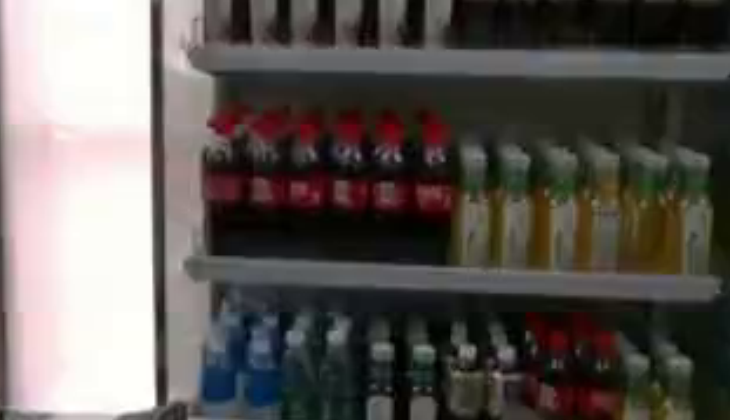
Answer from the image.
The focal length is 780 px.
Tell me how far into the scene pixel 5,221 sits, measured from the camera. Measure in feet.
Around 6.6 ft.

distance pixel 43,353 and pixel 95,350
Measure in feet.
Around 0.5 ft.

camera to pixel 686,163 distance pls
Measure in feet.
Around 4.4 ft.

